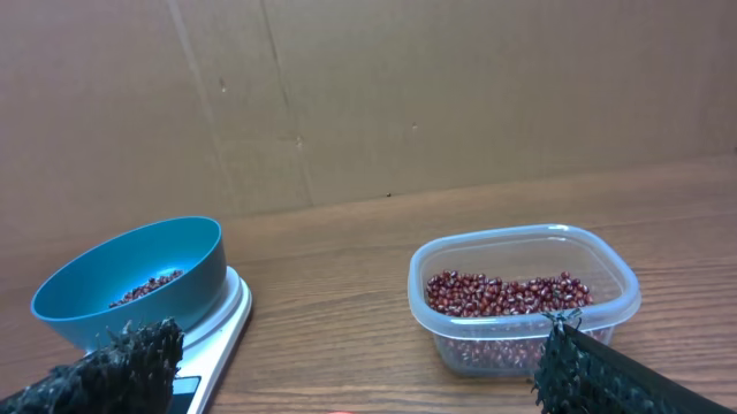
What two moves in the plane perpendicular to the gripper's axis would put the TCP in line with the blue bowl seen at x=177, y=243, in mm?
left by 223 and down by 152
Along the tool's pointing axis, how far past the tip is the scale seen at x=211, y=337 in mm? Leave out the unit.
201
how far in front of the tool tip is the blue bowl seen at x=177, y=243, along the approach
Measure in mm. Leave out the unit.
307
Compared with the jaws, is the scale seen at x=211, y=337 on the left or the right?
left
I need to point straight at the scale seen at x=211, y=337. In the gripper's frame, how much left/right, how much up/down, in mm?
left by 150 and down by 194
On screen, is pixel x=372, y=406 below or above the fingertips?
below
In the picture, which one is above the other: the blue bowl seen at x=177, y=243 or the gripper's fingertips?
the blue bowl seen at x=177, y=243
